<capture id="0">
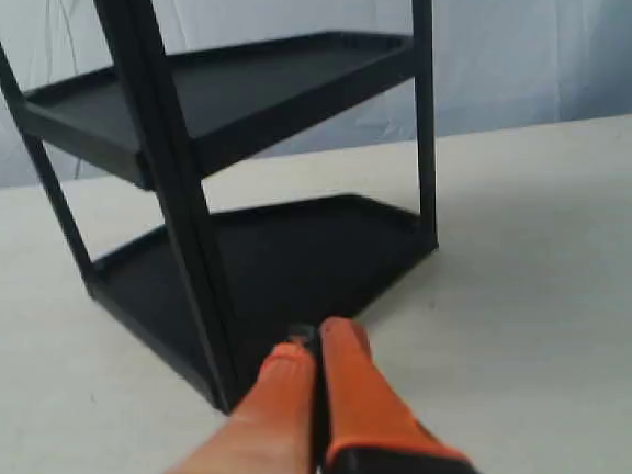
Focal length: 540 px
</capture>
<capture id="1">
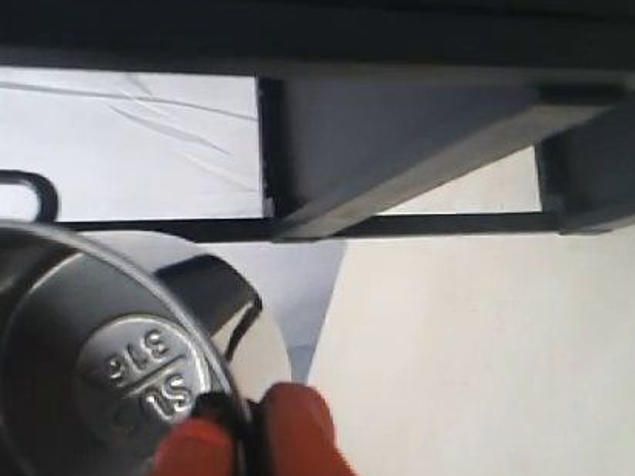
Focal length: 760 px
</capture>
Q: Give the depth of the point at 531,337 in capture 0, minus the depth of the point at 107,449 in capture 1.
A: 0.203 metres
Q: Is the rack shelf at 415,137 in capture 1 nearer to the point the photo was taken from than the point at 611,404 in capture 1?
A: Yes
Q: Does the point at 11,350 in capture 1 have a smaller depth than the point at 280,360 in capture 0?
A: No
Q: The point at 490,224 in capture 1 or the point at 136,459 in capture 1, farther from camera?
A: The point at 490,224 in capture 1
